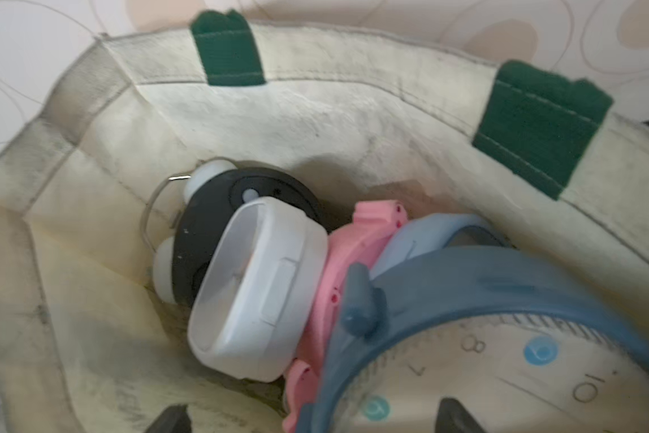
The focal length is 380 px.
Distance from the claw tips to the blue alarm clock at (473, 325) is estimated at 2.1 in.
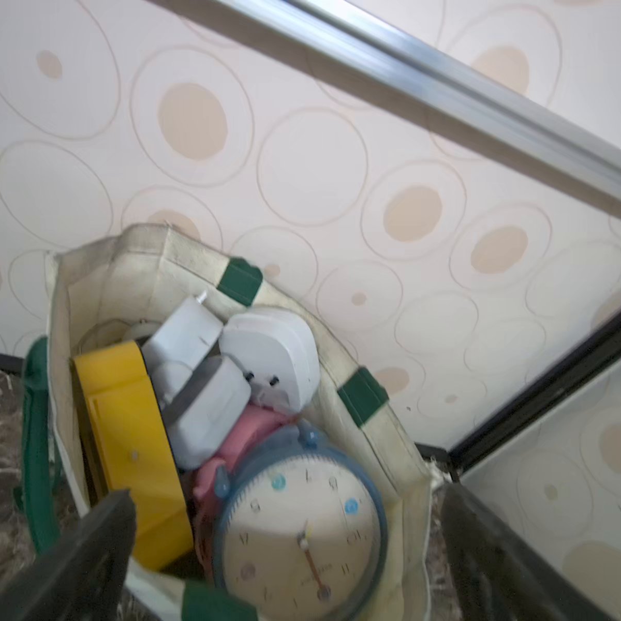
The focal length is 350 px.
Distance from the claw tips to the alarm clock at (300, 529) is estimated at 6.6 in.
